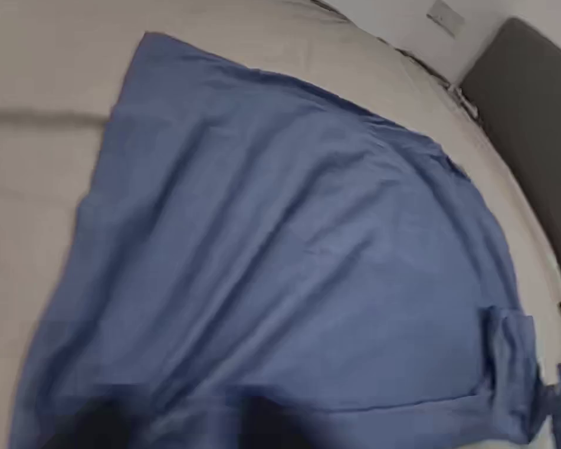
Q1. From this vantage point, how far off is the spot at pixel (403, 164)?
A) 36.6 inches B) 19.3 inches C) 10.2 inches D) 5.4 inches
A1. B

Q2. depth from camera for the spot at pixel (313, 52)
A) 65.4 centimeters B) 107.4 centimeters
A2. A

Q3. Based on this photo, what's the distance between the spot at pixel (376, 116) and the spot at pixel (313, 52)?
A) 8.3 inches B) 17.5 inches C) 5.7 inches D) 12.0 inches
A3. A

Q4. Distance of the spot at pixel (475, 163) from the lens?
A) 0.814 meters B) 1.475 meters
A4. A

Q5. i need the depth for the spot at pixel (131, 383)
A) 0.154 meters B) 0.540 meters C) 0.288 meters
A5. A

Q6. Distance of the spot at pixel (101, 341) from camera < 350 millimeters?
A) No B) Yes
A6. B

